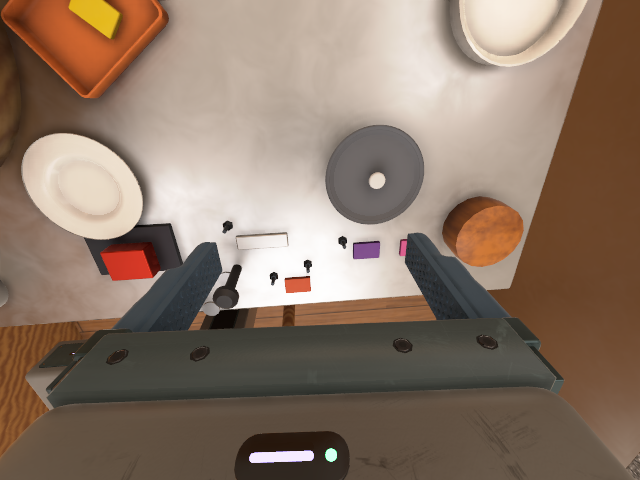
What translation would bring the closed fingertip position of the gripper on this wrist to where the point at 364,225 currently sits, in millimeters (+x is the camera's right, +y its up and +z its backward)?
(77, 31, -285)

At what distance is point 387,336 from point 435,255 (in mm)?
74

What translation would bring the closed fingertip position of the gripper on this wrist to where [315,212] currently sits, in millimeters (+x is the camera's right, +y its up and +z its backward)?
(-3, 51, -269)

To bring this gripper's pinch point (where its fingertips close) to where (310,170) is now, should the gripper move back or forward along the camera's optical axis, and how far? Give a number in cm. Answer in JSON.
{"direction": "forward", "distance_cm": 24.0}

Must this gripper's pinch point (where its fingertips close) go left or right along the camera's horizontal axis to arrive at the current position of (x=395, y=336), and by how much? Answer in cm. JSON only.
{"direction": "right", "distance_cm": 2.4}

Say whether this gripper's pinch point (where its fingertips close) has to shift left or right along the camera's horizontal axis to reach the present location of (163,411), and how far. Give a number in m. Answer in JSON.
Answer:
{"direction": "left", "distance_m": 0.027}

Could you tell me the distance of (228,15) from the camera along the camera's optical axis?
0.319m

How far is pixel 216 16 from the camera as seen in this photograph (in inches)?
12.53

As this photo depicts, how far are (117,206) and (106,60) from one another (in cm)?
18.5

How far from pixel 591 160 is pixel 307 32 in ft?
4.010

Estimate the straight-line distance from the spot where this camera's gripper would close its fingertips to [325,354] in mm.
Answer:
99

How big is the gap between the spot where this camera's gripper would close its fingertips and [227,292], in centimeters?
26.3

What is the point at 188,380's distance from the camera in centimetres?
6.2

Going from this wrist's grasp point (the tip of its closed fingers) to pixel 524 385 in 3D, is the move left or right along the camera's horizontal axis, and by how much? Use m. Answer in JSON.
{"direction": "right", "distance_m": 0.048}

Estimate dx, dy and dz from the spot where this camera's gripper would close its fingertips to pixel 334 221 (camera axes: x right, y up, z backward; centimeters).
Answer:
(2.8, 3.7, -27.8)

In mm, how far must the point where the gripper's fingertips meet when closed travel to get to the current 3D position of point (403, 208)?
271

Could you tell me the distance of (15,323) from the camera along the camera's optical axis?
488mm

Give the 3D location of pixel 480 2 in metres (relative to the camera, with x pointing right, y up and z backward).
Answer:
(0.188, 0.278, -0.322)

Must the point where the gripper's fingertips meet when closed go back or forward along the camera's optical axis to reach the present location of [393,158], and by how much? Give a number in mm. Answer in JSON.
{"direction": "forward", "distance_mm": 206}

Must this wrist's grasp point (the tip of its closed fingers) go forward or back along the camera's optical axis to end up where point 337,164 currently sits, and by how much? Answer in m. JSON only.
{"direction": "forward", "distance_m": 0.205}
